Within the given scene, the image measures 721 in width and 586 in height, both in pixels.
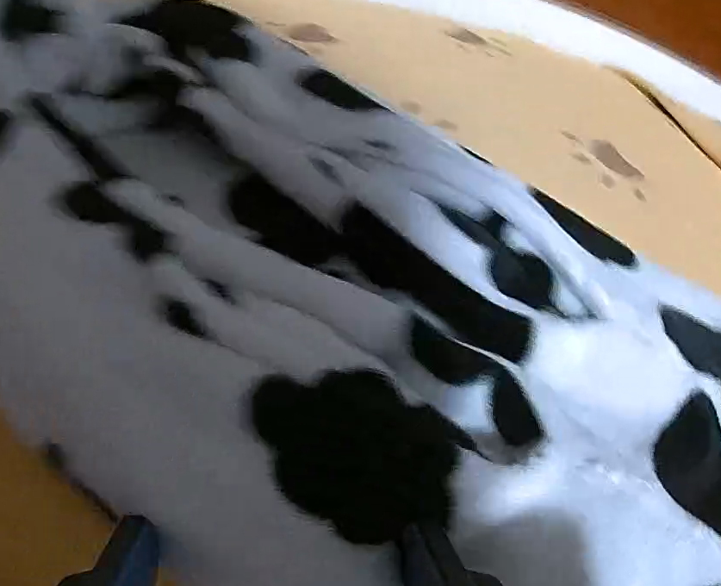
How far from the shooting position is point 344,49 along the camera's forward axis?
13.80 inches

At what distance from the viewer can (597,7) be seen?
1.444ft

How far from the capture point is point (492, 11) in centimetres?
46.8

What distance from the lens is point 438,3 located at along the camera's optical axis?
1.543ft

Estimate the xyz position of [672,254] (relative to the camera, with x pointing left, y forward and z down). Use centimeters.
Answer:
(-18.3, 27.2, -2.9)

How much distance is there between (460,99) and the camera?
32.8 cm

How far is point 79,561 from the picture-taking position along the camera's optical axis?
0.359ft

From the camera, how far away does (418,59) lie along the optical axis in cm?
35.7

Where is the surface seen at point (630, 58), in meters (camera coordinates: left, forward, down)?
(-0.290, 0.468, -0.255)

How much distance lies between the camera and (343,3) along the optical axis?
1.359ft

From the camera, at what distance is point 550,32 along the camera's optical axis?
471 millimetres
